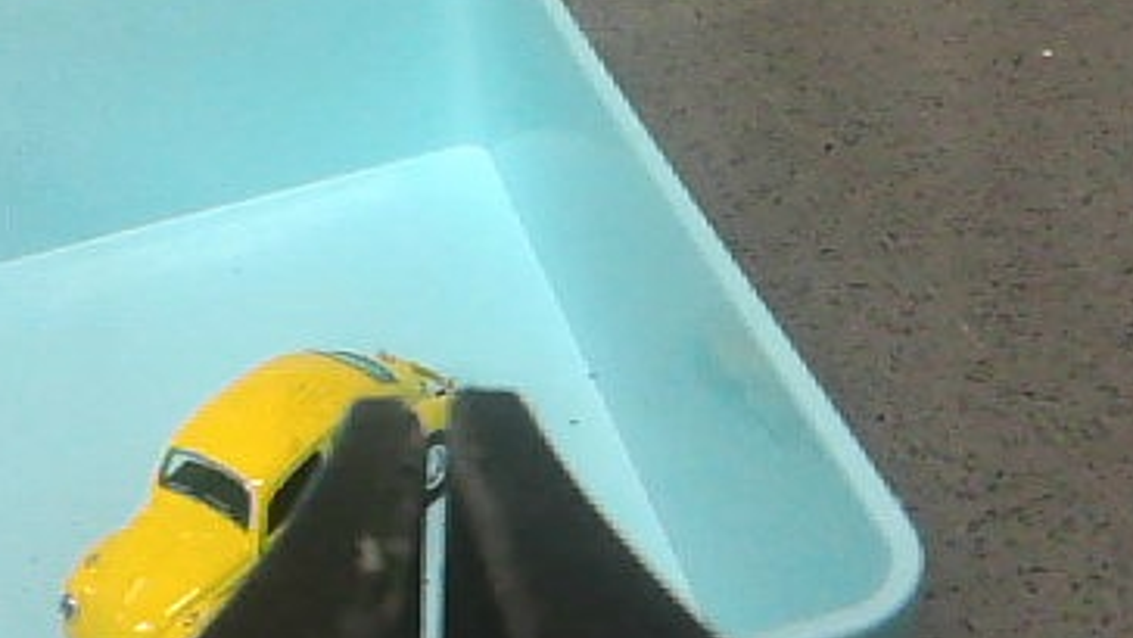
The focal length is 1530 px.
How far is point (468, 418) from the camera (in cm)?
10.7
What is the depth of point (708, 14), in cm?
59.5
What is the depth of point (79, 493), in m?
0.407
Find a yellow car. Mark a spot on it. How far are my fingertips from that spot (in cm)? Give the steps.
Where the fingertips would meet: at (417, 579), depth ≈ 11.6 cm
Yellow car: at (141, 595), depth ≈ 33.2 cm
Ahead = object depth − fingertip depth = 33.2 − 11.6 = 21.6 cm
Right of the fingertips ≈ -6.0 cm
Down from the fingertips ≈ 6.4 cm
Total distance = √(ahead² + right² + down²) = √(21.6² + (-6.0)² + 6.4²) = 23.3 cm
